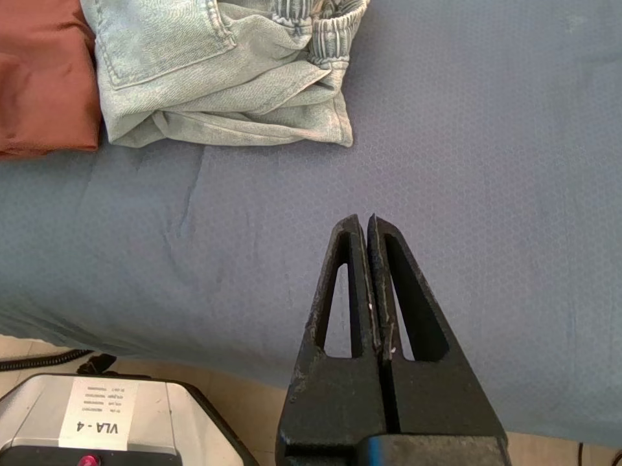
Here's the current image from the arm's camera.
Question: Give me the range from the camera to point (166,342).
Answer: 0.517 meters

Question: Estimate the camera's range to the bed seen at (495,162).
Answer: 0.508 meters

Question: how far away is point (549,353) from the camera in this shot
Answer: 0.446 meters

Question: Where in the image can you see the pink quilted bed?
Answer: Not visible

